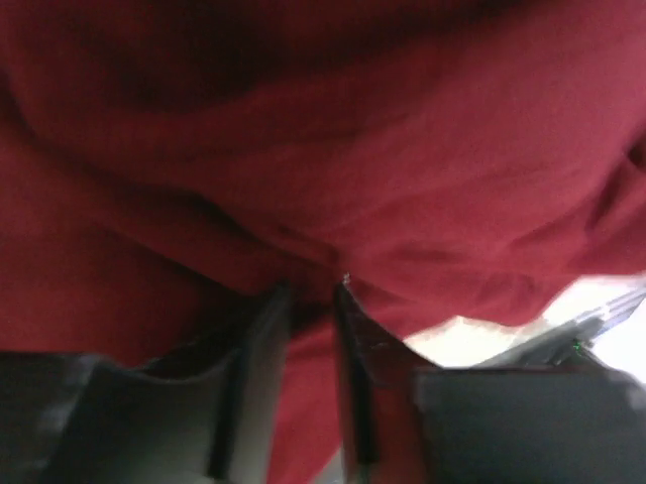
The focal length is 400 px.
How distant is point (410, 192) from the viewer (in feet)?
0.479

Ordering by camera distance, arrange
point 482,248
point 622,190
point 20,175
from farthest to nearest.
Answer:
point 622,190, point 482,248, point 20,175

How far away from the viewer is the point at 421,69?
0.400 feet

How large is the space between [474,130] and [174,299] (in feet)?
0.400

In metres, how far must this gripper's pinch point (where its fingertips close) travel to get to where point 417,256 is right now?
0.058

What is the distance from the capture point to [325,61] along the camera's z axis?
0.111 m

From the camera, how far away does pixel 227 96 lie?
10.3 cm

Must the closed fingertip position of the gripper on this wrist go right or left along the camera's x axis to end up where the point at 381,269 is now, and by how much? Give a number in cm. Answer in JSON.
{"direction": "right", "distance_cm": 3.1}

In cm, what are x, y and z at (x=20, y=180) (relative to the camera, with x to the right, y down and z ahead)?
(-6.9, -1.5, 9.0)

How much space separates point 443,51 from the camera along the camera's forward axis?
0.401 ft

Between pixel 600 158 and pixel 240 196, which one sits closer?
pixel 240 196

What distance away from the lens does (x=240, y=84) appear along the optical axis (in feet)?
0.342

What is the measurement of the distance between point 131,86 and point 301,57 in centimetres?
4.4

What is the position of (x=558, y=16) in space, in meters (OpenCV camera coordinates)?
(0.080, -0.077, 0.132)

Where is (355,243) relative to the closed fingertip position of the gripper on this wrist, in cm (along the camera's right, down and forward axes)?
(1.9, -1.8, 0.0)

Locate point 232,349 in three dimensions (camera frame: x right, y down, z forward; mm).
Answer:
(-20, 24, 90)

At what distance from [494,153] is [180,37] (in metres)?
0.122

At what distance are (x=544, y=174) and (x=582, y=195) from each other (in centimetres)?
5.4

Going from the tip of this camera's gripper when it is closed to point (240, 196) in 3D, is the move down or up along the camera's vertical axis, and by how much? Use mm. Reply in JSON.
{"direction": "up", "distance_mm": 32}

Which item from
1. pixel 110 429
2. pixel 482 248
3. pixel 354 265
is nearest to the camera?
pixel 110 429

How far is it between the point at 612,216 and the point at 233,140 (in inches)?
9.82

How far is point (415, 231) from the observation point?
16.2 cm

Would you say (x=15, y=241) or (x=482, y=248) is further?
(x=482, y=248)

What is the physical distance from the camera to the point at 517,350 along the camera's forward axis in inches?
15.22

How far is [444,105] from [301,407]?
14.9 cm

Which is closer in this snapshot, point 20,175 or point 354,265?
point 20,175

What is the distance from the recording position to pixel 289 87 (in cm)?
10.9
